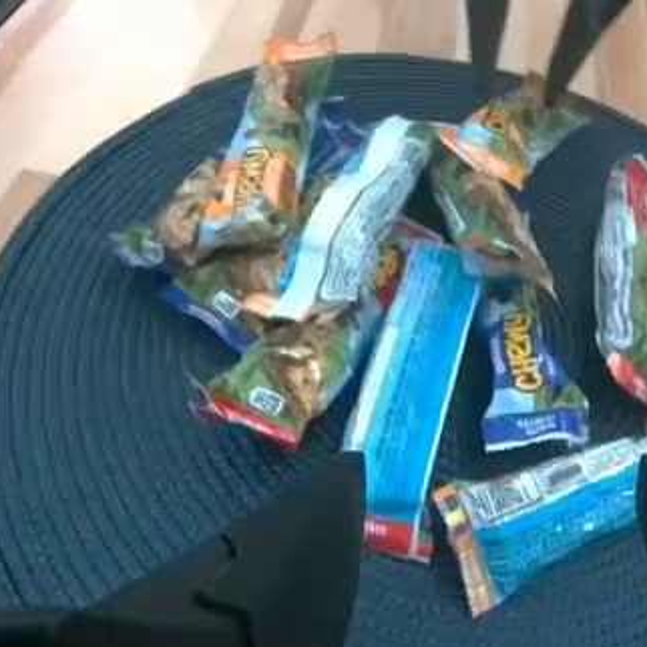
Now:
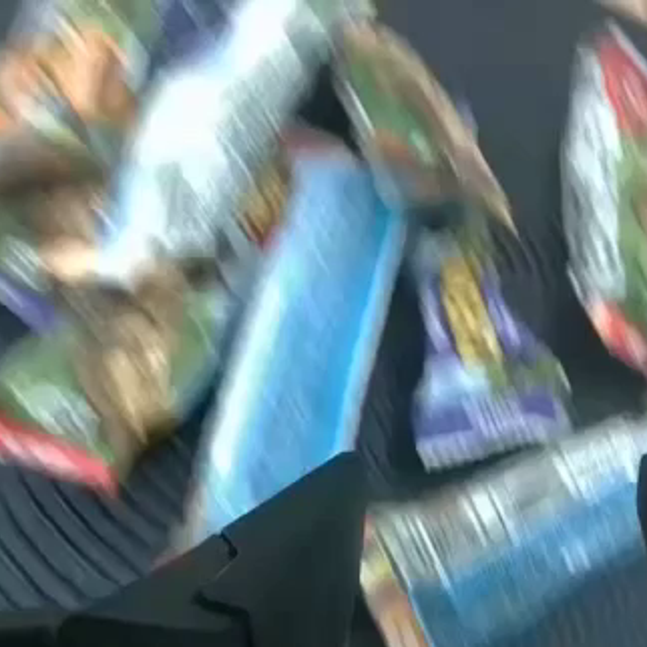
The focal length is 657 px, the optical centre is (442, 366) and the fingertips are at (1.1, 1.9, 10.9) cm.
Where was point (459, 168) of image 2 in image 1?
[521, 254]
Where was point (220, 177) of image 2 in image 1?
[357, 254]
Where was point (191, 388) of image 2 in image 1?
[337, 390]
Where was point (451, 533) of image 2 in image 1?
[506, 499]
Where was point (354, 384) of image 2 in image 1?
[442, 396]
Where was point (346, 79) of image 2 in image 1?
[443, 189]
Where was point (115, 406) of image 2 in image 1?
[294, 399]
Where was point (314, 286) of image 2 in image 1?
[417, 329]
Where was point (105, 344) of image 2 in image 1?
[285, 360]
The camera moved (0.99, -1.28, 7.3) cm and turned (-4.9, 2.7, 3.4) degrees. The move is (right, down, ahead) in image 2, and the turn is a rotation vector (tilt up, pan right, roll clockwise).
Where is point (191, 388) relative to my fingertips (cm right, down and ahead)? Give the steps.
Match in image 1: (337, 390)
Lens distortion: small
With the camera's turn undone = (337, 390) rotated by (4.9, -2.7, -3.4) degrees = (305, 341)
Shift in x = 305 - 191 = 114 px
Pixels from centre = 305 - 442 = -137 px
Depth = (focal length × move right - pixels from centre × move ahead) / shift = (657 × 0.99 - (-137) × 7.3) / 114 = (650.43 - (-1000.1)) / 114 = 1650.53 / 114 = 14.5 cm
Right of the camera = (x - centre x) × depth / focal length = (191 - 442) × 14.5 / 657 = -5.5 cm
Down from the camera = (y - centre y) × depth / focal length = (388 - 366) × 14.5 / 657 = 0.5 cm
Offset = (right, down, depth) - fingertips = (-5.5, 0.5, 14.5) - (1.1, 1.9, 10.9) = (-6.6, -1.4, 3.6) cm
Would closing now pinch that exact spot? no
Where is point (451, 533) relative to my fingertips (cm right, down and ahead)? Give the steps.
Match in image 1: (506, 499)
Lens distortion: small
With the camera's turn undone = (506, 499) rotated by (4.9, -2.7, -3.4) degrees = (480, 438)
Shift in y = 438 - 533 = -95 px
Pixels from centre = 438 - 366 = 72 px
Depth = (focal length × move down - pixels from centre × move ahead) / shift = (657 × (-1.28) - 72 × 7.3) / (-95) = (-840.96 - 525.6) / (-95) = -1366.56 / (-95) = 14.4 cm
Right of the camera = (x - centre x) × depth / focal length = (451 - 442) × 14.4 / 657 = 0.2 cm
Down from the camera = (y - centre y) × depth / focal length = (533 - 366) × 14.4 / 657 = 3.7 cm
Offset = (right, down, depth) - fingertips = (0.2, 3.7, 14.4) - (1.1, 1.9, 10.9) = (-0.9, 1.8, 3.5) cm
Would closing now pinch that exact spot? no
